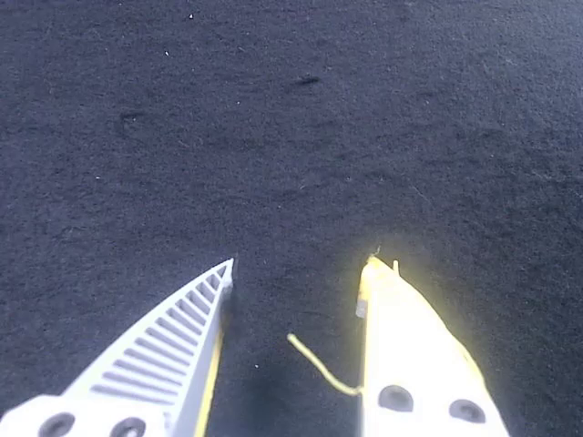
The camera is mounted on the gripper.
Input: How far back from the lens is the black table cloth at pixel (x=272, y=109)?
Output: 23 centimeters
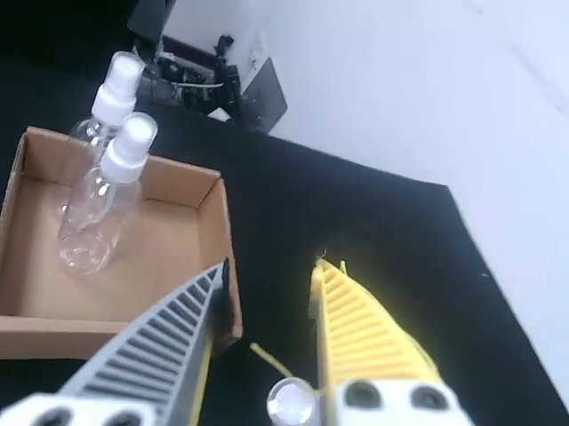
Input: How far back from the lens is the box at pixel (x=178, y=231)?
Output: 37 centimeters
